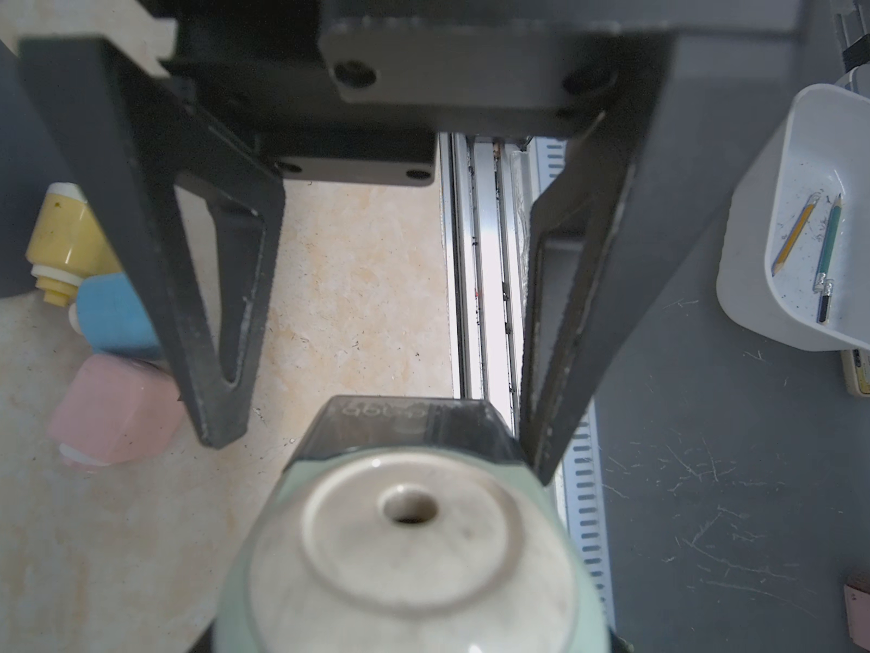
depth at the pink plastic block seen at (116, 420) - 26.0 cm
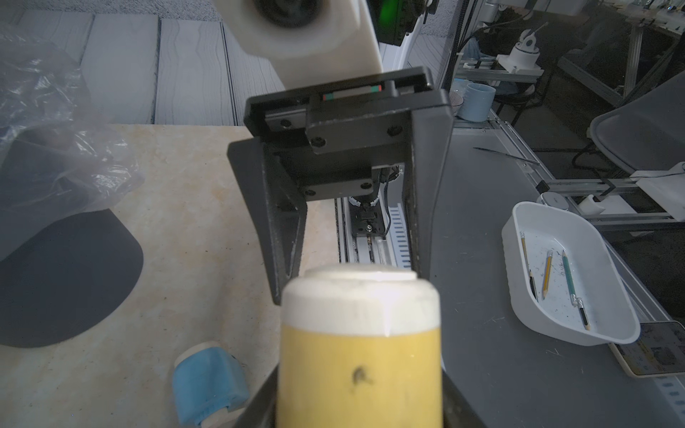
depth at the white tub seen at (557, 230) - 49.9 cm
